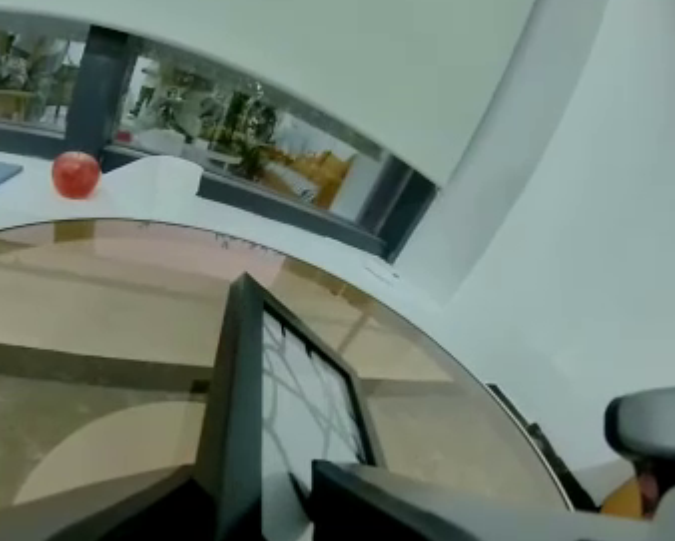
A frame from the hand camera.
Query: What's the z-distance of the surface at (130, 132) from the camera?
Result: Approx. 27.1 in
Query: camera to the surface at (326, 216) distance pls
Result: Approx. 35.2 in
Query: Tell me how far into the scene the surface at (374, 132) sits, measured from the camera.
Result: Approx. 27.5 in
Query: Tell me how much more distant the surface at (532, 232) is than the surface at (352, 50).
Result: Approx. 10.9 in
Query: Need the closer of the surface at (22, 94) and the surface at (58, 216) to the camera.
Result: The surface at (58, 216)
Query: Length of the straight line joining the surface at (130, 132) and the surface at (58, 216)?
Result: Approx. 20.0 in
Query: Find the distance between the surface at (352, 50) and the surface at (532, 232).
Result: Approx. 26.5 in
